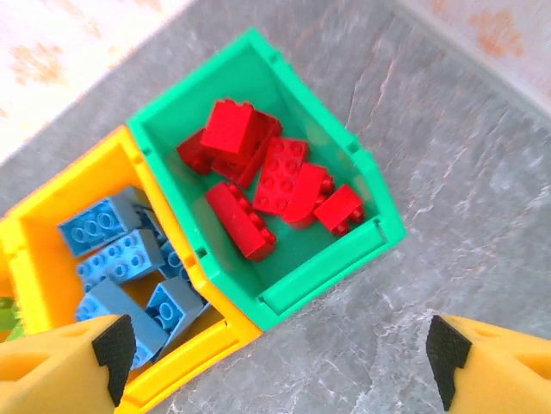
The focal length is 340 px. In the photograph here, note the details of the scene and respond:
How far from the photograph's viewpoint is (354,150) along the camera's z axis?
20.8 cm

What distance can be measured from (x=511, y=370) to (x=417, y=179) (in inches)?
8.65

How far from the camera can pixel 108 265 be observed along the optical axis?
0.262 meters

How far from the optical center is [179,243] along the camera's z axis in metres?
0.217

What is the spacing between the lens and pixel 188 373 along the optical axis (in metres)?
0.238

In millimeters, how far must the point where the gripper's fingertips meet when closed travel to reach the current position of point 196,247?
129

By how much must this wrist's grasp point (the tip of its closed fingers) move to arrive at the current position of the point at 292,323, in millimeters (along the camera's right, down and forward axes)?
(10, 58, 169)

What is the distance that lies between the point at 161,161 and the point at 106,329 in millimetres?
172

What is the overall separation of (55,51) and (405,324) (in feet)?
1.433

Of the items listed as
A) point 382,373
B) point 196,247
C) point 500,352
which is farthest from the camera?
point 382,373

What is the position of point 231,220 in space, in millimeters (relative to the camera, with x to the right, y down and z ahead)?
(-37, 12, 258)

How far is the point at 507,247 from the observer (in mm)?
237

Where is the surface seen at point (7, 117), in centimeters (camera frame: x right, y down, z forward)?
(-31.4, -10.0, 38.5)

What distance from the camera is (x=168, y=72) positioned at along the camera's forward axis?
0.362 metres

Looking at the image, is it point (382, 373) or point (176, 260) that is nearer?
point (382, 373)

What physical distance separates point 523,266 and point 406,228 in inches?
3.16

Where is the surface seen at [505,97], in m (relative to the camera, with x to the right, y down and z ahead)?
(0.181, -0.085, 0.266)

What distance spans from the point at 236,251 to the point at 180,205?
0.060 meters

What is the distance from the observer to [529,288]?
0.228 meters

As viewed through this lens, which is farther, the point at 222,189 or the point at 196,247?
the point at 222,189

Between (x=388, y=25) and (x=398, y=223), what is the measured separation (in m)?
0.199

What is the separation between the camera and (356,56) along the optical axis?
308mm

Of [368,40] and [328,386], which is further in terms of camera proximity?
[368,40]

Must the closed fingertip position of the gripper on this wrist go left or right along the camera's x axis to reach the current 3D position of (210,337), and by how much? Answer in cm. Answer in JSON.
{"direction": "left", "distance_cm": 4.8}

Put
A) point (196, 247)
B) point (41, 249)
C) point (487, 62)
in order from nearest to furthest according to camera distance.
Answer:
point (196, 247) < point (41, 249) < point (487, 62)

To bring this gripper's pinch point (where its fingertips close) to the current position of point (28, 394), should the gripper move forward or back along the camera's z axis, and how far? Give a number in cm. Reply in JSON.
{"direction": "back", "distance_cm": 3.7}

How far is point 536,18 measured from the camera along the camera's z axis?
263 millimetres
